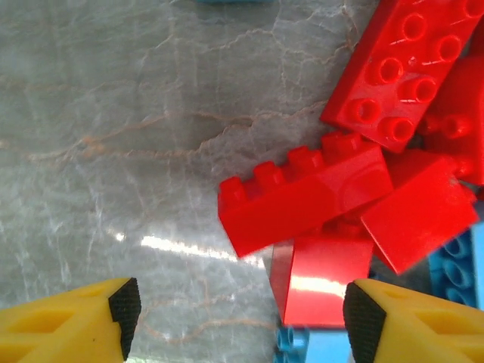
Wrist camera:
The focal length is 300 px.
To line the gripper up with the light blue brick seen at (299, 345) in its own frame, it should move 0.025 metres right and 0.048 metres down.
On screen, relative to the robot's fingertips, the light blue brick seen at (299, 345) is lower.
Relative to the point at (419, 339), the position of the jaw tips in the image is higher.
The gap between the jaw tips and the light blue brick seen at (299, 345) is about 0.057 metres.
